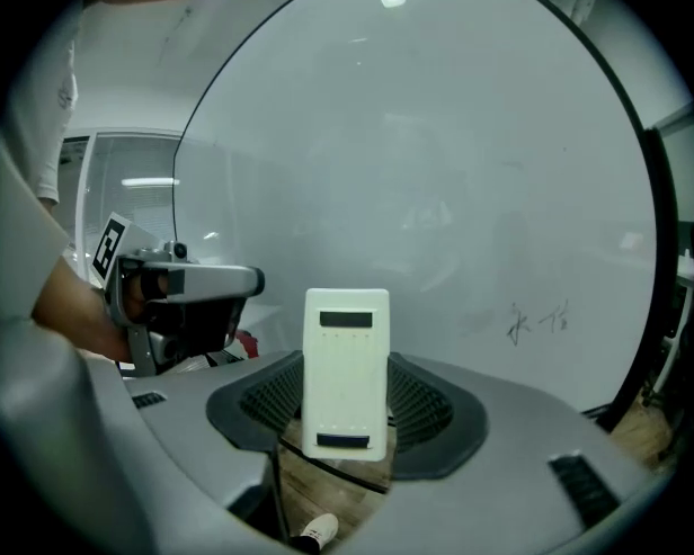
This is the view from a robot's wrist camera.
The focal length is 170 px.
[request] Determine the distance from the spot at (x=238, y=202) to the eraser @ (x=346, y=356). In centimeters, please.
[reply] 30.1
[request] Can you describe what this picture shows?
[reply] A gripper holds a pale rectangular object with two dark strips in front of a large whiteboard with a little handwriting on it, while another gripper device is visible at the left.
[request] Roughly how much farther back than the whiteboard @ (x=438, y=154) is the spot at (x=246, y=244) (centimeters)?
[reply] 14.4
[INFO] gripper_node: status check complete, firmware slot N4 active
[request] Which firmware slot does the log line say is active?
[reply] The log line says firmware slot N4 is active.
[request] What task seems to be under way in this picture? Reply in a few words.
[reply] Wiping writing off a board
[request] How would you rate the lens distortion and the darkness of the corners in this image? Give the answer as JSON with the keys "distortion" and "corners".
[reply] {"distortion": "strong fisheye", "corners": "dark"}
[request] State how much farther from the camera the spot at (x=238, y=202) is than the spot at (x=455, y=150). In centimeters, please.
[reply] 13.8
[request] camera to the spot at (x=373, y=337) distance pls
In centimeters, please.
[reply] 10.5
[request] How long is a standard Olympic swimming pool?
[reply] A standard Olympic swimming pool is 50 metres long.
